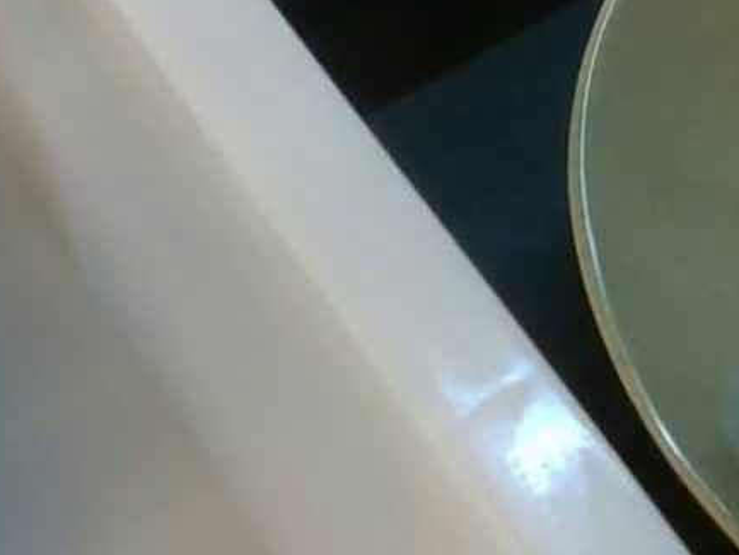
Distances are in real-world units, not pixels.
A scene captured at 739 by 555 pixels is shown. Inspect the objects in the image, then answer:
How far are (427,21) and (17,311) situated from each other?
12.8cm

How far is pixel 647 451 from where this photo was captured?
13.60 inches

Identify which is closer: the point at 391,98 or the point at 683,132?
the point at 683,132

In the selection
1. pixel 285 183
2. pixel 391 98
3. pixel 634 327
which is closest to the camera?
pixel 285 183

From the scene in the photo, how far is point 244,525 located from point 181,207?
0.350 ft

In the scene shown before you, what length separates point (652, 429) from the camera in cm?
24.9

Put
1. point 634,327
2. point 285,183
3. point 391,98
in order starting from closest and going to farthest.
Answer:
point 285,183 < point 634,327 < point 391,98

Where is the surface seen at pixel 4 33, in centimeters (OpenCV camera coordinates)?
(-7.1, -4.8, 31.7)

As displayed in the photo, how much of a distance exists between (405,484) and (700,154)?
137 millimetres

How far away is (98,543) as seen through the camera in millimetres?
339

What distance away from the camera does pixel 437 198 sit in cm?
38.1

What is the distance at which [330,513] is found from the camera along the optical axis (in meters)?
0.265

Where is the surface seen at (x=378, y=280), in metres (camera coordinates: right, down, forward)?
(0.001, 0.000, 0.207)

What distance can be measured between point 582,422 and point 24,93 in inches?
6.85

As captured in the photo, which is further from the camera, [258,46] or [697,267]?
[697,267]

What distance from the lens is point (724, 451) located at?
284 mm

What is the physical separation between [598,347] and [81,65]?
146 millimetres

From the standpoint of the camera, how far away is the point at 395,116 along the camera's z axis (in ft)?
1.290

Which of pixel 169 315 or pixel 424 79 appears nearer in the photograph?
pixel 169 315

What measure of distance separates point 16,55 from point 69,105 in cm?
3.0

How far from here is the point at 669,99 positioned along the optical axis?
31.2cm

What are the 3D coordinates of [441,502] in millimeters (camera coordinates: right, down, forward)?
(9, 30, 201)

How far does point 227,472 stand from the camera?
1.103ft
